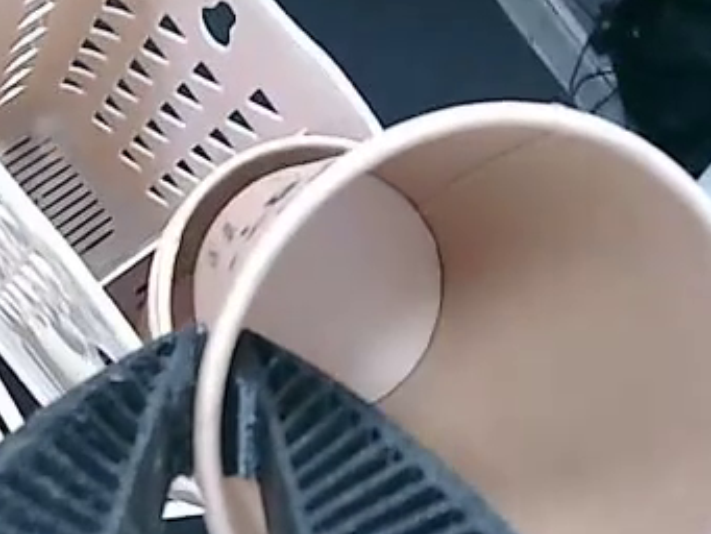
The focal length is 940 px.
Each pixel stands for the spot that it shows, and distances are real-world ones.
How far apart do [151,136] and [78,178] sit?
54 millimetres

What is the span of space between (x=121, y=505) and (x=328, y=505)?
21 mm

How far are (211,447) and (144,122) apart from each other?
7.38 inches

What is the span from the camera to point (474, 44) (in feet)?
1.386

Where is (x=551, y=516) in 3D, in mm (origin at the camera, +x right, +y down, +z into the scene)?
(33, 42, 166)

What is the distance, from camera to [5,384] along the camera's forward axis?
1.031 ft

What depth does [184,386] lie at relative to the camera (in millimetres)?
120

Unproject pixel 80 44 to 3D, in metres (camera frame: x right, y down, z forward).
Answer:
(-0.084, -0.068, 0.280)

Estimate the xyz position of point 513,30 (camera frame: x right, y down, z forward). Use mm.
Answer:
(72, -108, 435)

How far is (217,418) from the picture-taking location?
0.403 ft

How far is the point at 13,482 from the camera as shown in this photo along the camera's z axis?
97 millimetres

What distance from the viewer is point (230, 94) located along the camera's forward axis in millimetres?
250

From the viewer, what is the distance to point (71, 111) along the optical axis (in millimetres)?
315

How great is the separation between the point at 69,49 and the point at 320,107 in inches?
3.85

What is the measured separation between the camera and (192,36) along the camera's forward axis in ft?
0.797

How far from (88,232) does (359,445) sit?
0.246 meters

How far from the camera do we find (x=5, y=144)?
1.048 ft

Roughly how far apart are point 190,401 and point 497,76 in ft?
1.086
